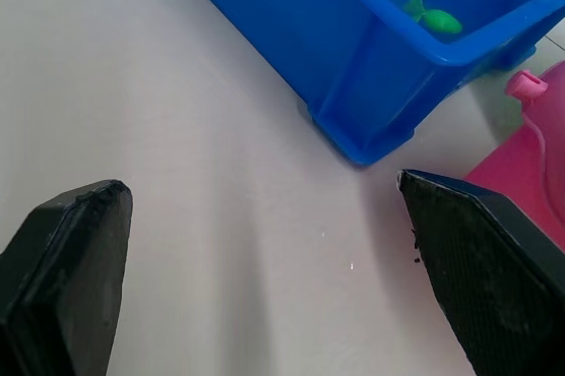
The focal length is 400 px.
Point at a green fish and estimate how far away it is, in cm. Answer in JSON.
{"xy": [437, 20], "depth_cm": 26.5}
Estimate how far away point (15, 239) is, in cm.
6.2
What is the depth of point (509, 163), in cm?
16.1
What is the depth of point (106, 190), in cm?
8.3
